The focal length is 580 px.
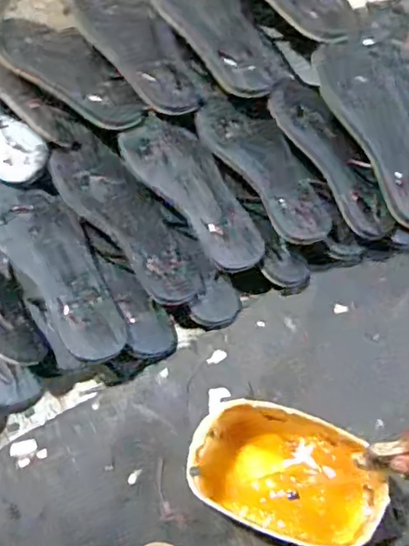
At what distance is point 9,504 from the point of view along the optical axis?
0.65 meters

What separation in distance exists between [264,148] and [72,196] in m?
0.24

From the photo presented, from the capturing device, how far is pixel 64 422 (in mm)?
684

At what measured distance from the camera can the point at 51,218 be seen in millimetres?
713

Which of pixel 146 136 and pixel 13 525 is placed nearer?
pixel 13 525

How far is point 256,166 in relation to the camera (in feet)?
2.38

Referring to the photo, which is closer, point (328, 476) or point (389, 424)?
point (328, 476)

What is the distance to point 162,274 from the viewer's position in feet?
2.26

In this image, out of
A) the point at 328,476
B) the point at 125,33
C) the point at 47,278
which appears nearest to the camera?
the point at 328,476

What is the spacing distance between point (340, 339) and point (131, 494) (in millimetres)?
315

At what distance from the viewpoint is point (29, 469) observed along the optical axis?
0.67 meters

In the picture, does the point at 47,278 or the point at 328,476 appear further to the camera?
the point at 47,278

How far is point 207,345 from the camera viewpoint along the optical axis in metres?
0.72

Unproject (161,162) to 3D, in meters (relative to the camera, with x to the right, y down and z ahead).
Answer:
(-0.051, -0.132, 0.737)

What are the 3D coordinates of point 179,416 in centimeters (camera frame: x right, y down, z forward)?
(-3.0, 17.0, 68.1)

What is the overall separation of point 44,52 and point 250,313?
0.42 m

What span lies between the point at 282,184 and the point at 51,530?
19.03 inches

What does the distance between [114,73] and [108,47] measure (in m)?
0.05

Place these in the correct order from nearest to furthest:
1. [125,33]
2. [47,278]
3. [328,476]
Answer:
[328,476] < [47,278] < [125,33]

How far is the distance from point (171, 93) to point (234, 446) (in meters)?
0.43

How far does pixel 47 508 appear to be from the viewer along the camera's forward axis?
65.3 centimetres

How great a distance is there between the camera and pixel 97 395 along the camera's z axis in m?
0.70

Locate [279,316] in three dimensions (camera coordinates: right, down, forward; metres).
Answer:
(0.094, 0.055, 0.729)
